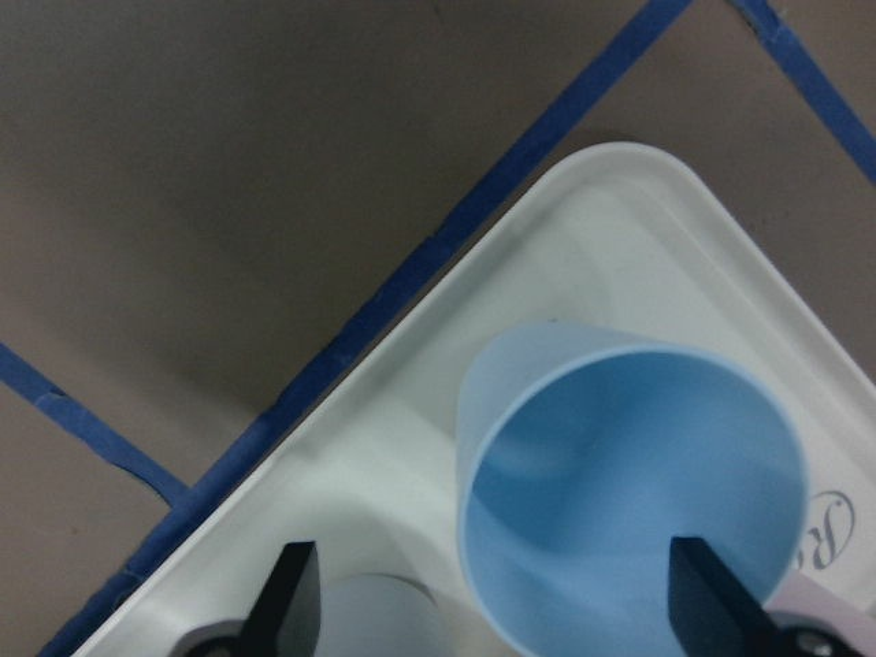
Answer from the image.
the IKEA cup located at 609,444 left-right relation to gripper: right
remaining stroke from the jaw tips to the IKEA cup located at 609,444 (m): 0.053
